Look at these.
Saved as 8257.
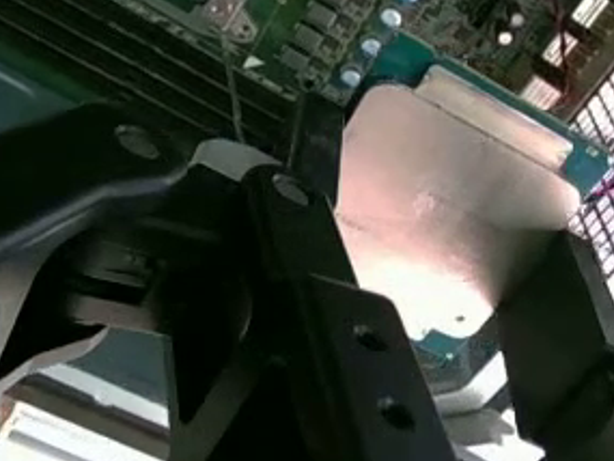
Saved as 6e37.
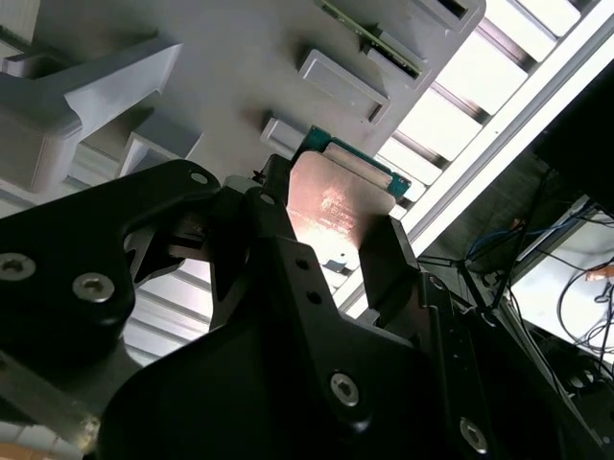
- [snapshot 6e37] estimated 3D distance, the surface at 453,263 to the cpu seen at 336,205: 119.4 cm
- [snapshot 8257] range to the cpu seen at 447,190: 14.3 cm
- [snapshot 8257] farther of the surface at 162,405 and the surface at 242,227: The surface at 162,405
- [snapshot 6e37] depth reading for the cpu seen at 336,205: 14.6 cm
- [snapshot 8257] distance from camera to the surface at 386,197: 14.4 cm
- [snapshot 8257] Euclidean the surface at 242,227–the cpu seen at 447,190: 4.8 cm
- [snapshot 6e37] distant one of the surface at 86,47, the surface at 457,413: The surface at 86,47
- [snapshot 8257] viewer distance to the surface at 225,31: 33.8 cm
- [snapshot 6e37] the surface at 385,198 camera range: 14.5 cm
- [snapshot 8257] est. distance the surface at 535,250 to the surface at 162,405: 13.4 cm
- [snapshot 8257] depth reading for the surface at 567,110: 31.0 cm
